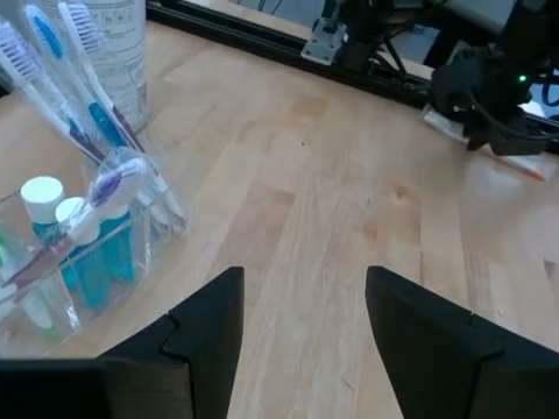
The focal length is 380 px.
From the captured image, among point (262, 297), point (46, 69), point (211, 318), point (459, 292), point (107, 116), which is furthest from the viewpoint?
point (459, 292)

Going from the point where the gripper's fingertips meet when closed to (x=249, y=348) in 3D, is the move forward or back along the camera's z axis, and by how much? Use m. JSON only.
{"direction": "forward", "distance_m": 0.170}

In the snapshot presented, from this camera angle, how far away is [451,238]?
410 millimetres

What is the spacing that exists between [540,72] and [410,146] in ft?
0.525

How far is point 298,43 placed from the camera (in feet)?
2.060

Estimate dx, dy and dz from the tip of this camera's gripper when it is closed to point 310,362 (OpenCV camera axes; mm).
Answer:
(16, 95, 173)

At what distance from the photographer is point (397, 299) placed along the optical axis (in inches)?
3.33

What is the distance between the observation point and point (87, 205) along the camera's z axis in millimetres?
168

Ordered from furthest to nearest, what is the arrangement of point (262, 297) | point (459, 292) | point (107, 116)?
point (459, 292) → point (262, 297) → point (107, 116)

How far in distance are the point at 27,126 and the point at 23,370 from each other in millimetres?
440

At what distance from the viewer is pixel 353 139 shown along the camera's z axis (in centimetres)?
50.0

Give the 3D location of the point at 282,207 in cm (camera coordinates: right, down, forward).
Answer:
(0.3, -0.2, 38.8)

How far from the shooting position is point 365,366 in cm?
29.0

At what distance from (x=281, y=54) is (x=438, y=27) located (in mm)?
477

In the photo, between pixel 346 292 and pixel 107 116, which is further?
pixel 346 292

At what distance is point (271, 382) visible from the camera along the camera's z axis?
0.266 m

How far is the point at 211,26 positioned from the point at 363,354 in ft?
1.773

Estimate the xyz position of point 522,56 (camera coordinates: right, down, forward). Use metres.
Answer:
(0.260, -0.164, 0.410)

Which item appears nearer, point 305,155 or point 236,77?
point 305,155

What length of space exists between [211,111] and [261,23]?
284 mm

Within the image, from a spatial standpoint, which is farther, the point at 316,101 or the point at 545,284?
the point at 316,101

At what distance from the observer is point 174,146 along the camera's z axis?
41.6cm

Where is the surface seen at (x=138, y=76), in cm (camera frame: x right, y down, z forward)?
(-14.2, -13.4, 37.4)

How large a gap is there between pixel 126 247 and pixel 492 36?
85.5 centimetres

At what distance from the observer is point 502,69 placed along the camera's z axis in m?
0.433

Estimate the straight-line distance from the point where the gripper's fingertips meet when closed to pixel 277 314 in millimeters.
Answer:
205

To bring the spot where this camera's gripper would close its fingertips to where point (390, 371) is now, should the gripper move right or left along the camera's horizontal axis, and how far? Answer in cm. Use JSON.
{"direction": "right", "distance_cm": 2.0}
